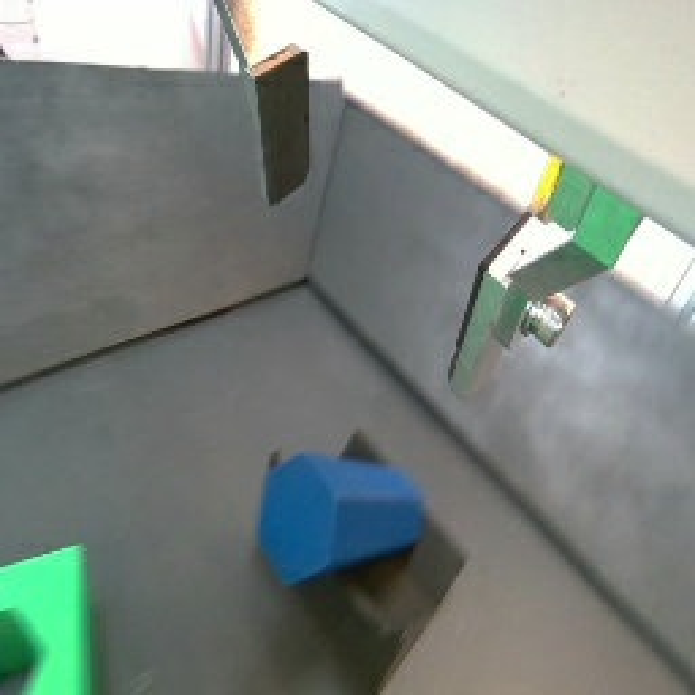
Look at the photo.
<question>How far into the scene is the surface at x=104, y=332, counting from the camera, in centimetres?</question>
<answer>Roughly 40.5 centimetres</answer>
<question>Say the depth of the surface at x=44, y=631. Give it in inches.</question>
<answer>Roughly 8.5 inches</answer>
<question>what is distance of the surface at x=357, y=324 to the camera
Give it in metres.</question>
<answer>Roughly 0.528 metres</answer>
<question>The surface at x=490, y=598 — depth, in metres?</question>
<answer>Roughly 0.348 metres</answer>
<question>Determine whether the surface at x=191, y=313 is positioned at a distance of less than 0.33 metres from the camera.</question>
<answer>Nope</answer>
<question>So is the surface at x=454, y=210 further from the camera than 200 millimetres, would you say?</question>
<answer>Yep</answer>
